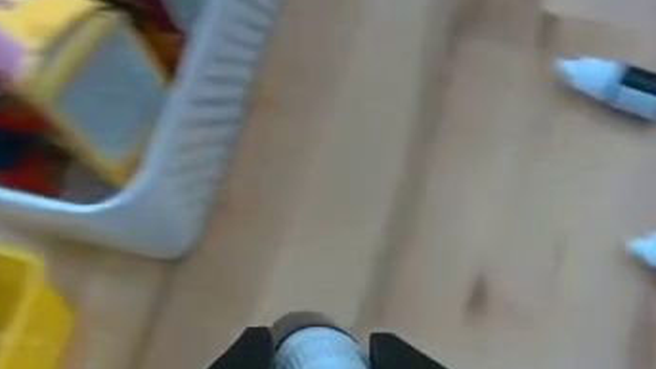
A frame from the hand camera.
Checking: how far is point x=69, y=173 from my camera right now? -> 31.0 cm
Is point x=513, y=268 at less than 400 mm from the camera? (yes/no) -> yes
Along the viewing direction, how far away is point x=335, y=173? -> 30.5 cm
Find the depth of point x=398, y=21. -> 34.0 cm
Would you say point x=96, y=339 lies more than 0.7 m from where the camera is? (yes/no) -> no
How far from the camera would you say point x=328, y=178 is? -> 30.5 cm
